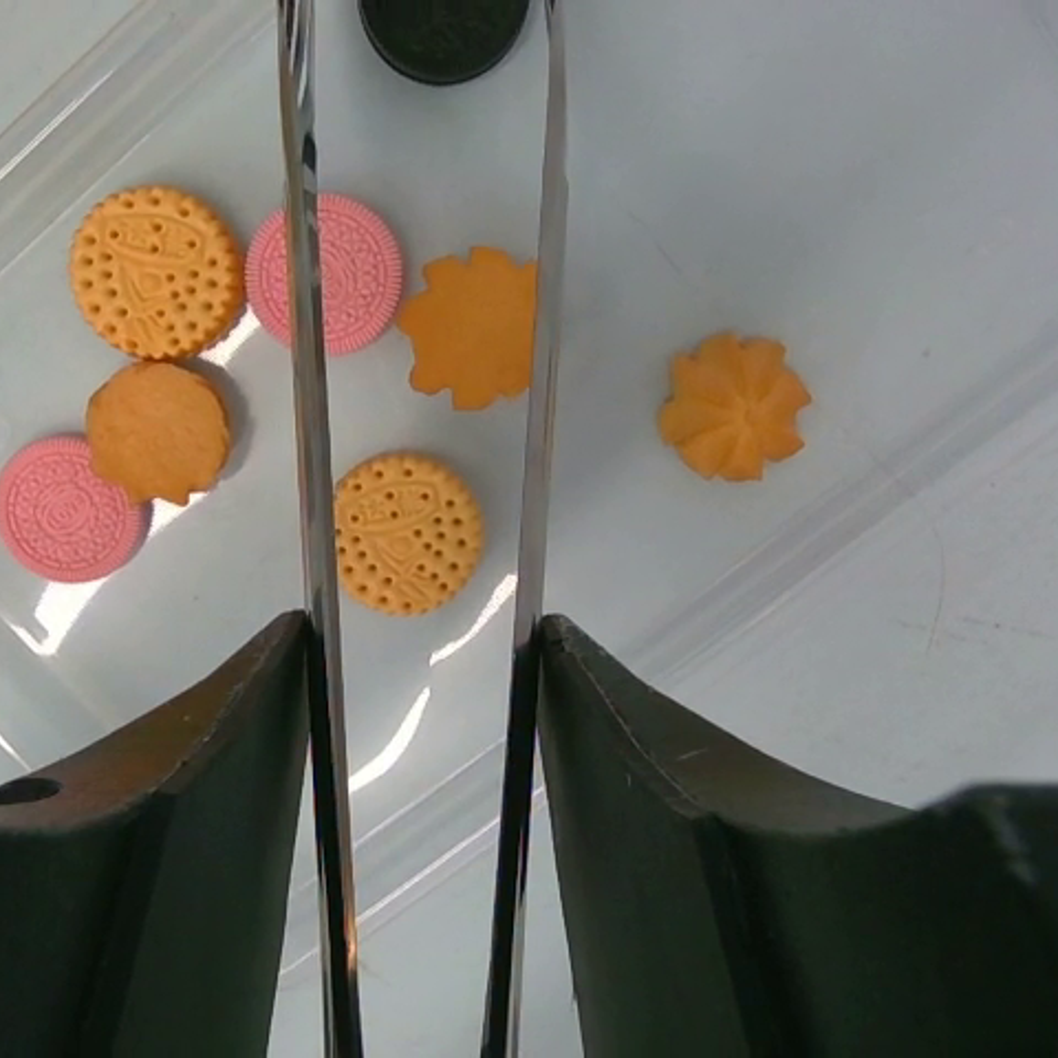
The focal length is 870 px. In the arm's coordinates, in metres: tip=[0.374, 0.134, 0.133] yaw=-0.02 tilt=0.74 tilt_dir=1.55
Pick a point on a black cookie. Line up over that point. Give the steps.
Black cookie: pixel (441, 42)
Going straight down, the gripper lands at: (427, 540)
Offset right in the picture: about 0.006 m
Offset up in the picture: about 0.135 m
Picture right, in the arm's axes = (cos(yaw), sin(yaw)) = (cos(-0.02), sin(-0.02)) = (1.000, -0.020)
Picture up, in the arm's axes = (-sin(yaw), cos(yaw)) = (0.020, 1.000)
Move = offset right * picture right + offset up * picture up = 0.006 * (1.000, -0.020) + 0.135 * (0.020, 1.000) = (0.009, 0.135) m
Target = tip + move = (0.374, 0.134) + (0.009, 0.135) = (0.383, 0.269) m
Length of the move = sqrt(0.009^2 + 0.135^2) = 0.135 m
Lined up before moving (within 0.02 m)? 0.135 >= 0.02, so no
